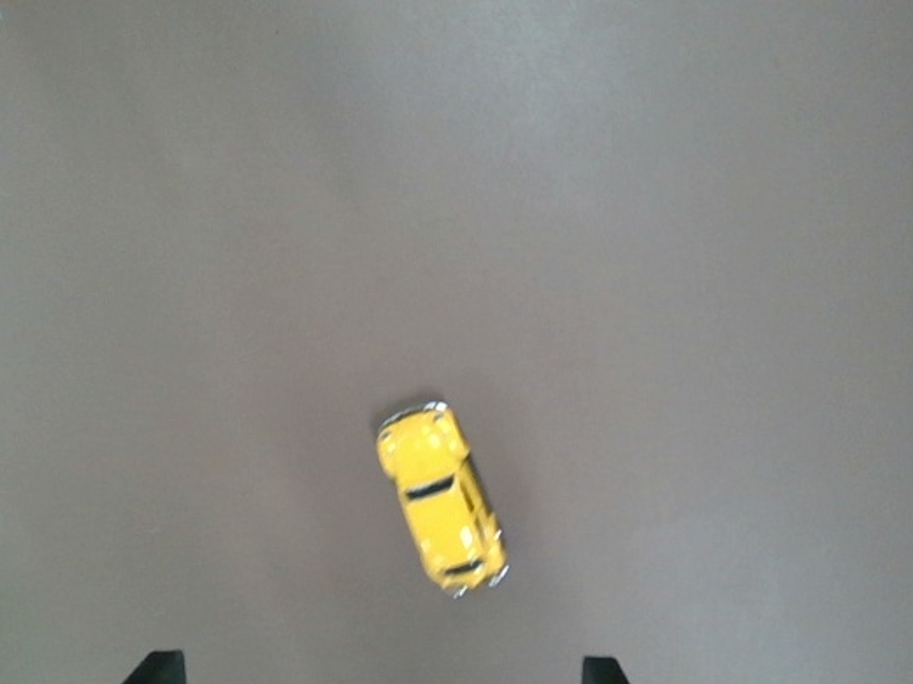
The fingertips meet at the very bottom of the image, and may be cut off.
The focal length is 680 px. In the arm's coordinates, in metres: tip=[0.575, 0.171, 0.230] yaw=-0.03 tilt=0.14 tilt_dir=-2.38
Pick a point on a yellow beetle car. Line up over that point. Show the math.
Yellow beetle car: at (420, 442)
Spot straight below the gripper: (450, 448)
Error right in the image ≈ -0.016 m
Error up in the image ≈ 0.004 m
Image right, in the arm's axes = (cos(yaw), sin(yaw)) = (cos(-0.03), sin(-0.03)) = (1.000, -0.030)
Image up, in the arm's axes = (-sin(yaw), cos(yaw)) = (0.030, 1.000)
Move = error right * image right + error up * image up = -0.016 * (1.000, -0.030) + 0.004 * (0.030, 1.000) = (-0.016, 0.004) m
New position = tip + move = (0.575, 0.171) + (-0.016, 0.004) = (0.559, 0.175) m
Distance to move = sqrt((-0.016)^2 + 0.004^2) = 0.016 m
Lined up before the move (within 0.02 m)? 0.016 < 0.02, so yes
